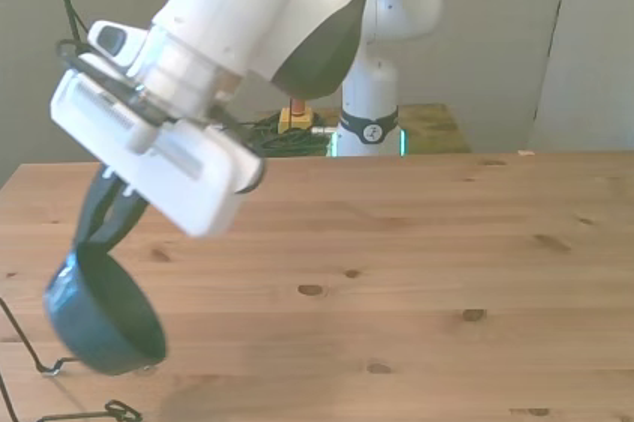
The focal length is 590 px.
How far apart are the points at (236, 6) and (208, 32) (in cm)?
2.9
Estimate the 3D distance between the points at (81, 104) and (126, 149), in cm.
6.6
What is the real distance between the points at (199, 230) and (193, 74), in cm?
12.1
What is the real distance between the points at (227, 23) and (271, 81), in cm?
12.5
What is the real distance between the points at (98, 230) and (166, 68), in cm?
16.1
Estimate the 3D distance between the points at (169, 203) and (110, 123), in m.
0.092
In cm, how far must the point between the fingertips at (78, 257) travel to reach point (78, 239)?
2.3
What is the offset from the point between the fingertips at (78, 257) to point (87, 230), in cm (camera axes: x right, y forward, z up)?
1.5, -1.9, 2.6
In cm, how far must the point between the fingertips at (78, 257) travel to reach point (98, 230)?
4.4
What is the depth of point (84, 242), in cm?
52.1
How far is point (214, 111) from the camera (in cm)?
47.5
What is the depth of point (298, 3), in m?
0.524
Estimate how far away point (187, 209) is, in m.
0.466
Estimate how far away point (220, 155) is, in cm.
45.5
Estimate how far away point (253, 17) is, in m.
0.444
